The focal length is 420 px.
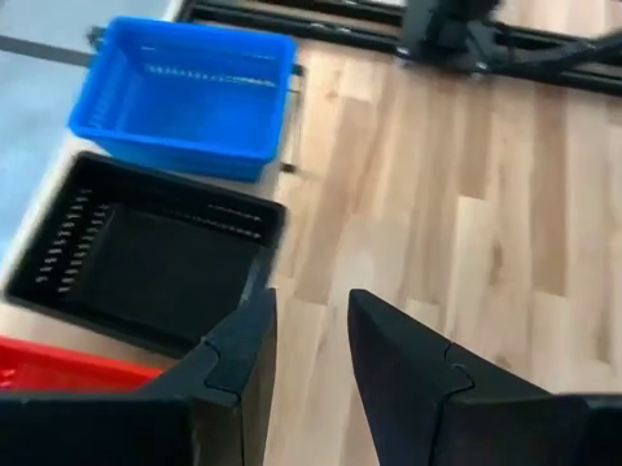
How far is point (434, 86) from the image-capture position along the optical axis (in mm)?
588

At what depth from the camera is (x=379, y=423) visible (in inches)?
3.32

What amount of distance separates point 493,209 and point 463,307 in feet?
0.43

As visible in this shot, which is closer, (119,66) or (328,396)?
(119,66)

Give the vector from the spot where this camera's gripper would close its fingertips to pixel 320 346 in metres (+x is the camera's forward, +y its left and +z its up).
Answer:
(0.342, -0.008, -0.102)

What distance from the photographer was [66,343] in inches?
11.84

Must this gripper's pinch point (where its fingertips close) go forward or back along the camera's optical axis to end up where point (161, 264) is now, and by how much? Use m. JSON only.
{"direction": "forward", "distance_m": 0.198}

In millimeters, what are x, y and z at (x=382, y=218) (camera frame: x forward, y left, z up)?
(511, -85, 18)

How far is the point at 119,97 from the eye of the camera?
1.132ft

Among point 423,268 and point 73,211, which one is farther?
point 423,268

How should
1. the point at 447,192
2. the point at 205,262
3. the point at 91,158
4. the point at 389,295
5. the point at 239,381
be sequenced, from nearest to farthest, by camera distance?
the point at 239,381 → the point at 91,158 → the point at 205,262 → the point at 389,295 → the point at 447,192

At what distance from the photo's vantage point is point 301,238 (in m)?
0.49

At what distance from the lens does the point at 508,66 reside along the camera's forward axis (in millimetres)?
585

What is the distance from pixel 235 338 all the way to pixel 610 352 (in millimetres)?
532

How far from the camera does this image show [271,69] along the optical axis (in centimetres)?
35.7

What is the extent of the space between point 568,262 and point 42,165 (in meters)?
1.57

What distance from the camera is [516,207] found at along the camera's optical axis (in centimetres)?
52.9

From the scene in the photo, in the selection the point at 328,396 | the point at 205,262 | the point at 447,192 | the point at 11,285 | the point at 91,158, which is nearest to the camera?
the point at 11,285

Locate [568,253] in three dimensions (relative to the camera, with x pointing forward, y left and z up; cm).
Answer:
(51.1, -30.1, -2.4)

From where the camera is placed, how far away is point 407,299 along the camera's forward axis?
0.48 metres

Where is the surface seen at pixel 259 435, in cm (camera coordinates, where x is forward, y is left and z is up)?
(7.4, 0.9, -3.6)

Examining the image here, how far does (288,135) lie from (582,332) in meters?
0.41

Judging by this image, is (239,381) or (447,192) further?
(447,192)

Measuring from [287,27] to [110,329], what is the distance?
0.50 meters

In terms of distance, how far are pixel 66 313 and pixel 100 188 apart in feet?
0.32

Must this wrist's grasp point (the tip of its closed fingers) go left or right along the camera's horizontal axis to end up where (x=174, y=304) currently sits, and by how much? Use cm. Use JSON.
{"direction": "left", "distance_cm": 10.1}

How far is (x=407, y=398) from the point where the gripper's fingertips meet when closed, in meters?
0.04
